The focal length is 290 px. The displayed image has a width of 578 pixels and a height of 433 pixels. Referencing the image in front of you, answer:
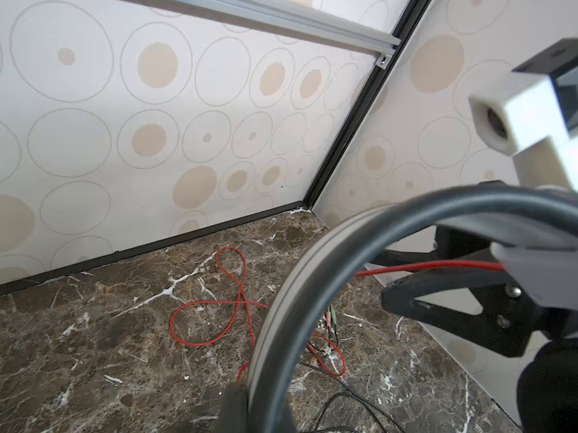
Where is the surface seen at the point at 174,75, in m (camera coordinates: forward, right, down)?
(0.422, -0.171, -0.194)

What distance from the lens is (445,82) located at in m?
0.687

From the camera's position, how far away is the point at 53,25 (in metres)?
0.294

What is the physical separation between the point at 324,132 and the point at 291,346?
0.767m

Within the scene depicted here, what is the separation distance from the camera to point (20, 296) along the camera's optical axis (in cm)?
39.8

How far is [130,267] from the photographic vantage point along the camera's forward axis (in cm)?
51.4

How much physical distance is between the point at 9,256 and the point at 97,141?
22.4 centimetres

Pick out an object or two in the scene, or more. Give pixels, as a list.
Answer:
- grey band (290, 296)

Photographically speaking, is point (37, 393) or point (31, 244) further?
point (31, 244)

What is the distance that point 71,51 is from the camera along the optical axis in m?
0.318

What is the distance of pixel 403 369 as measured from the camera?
624 millimetres

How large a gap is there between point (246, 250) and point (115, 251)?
0.277 metres

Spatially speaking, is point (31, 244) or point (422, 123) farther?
point (422, 123)

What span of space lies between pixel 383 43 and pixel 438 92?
0.515 ft

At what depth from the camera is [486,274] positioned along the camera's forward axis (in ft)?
0.546

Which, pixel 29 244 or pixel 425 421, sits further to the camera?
pixel 425 421

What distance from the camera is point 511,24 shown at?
607 millimetres

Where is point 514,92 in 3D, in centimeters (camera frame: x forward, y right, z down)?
(15.3, 10.3, -5.3)
